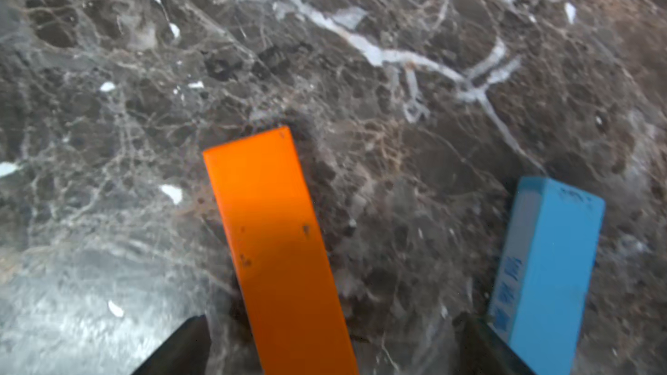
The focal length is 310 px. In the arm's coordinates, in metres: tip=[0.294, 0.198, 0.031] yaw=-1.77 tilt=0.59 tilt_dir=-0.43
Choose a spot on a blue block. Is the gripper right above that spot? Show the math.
Blue block: pixel (535, 310)
Spot straight below the gripper: (328, 322)
Gap right in the picture: about 0.076 m
Gap up in the picture: about 0.000 m
Picture right, in the arm's axes = (cos(yaw), sin(yaw)) = (cos(-1.77), sin(-1.77)) = (-0.198, -0.980)
Picture up, in the arm's axes = (-sin(yaw), cos(yaw)) = (0.980, -0.198)
Move = gap right * picture right + gap up * picture up = 0.076 * (-0.198, -0.980) + 0.000 * (0.980, -0.198) = (-0.015, -0.074) m
Goal = tip + move = (0.294, 0.198) + (-0.015, -0.074) = (0.279, 0.124) m
Distance to move = sqrt((-0.015)^2 + (-0.074)^2) = 0.076 m
Lined up (within 0.02 m)? 0.076 >= 0.02, so no
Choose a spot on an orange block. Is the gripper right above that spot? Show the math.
Orange block: pixel (262, 196)
Spot straight below the gripper: (328, 322)
Gap right in the picture: about -0.023 m
Gap up in the picture: about 0.038 m
Picture right, in the arm's axes = (cos(yaw), sin(yaw)) = (cos(-1.77), sin(-1.77)) = (-0.198, -0.980)
Picture up, in the arm's axes = (-sin(yaw), cos(yaw)) = (0.980, -0.198)
Move = gap right * picture right + gap up * picture up = -0.023 * (-0.198, -0.980) + 0.038 * (0.980, -0.198) = (0.042, 0.015) m
Goal = tip + move = (0.294, 0.198) + (0.042, 0.015) = (0.336, 0.213) m
Distance to move = sqrt(0.042^2 + 0.015^2) = 0.045 m
Lined up (within 0.02 m)? 0.045 >= 0.02, so no
